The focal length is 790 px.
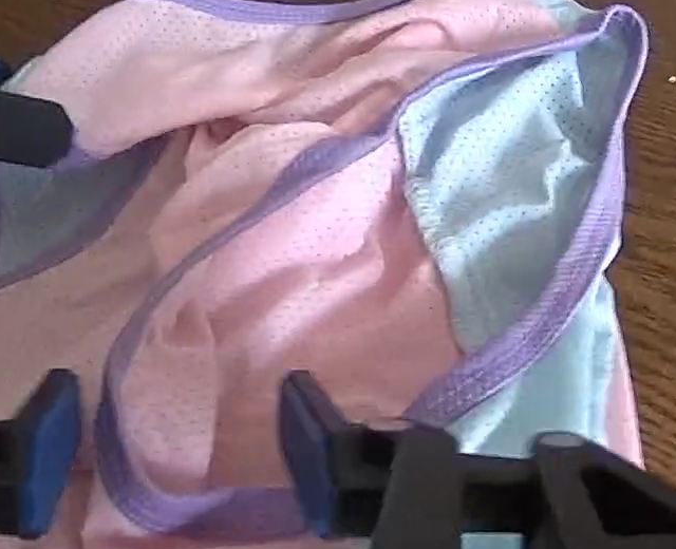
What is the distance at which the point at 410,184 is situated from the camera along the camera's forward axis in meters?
0.186

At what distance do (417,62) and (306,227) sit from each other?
2.90 inches

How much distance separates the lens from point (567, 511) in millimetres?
78

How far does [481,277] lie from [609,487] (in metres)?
0.090

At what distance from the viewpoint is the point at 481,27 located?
0.765 feet

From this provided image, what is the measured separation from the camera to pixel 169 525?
0.450 ft

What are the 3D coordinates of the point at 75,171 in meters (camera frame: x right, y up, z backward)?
(-0.081, 0.032, -0.232)

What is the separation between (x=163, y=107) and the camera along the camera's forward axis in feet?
0.710

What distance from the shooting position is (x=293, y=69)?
0.226 metres

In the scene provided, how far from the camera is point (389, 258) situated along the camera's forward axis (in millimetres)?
178

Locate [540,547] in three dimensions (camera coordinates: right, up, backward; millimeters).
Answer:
(23, -29, -80)

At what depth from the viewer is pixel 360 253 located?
7.07 inches

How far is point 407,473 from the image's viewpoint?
0.286 feet

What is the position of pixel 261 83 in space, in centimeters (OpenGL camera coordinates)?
(-2.1, 5.5, -22.2)
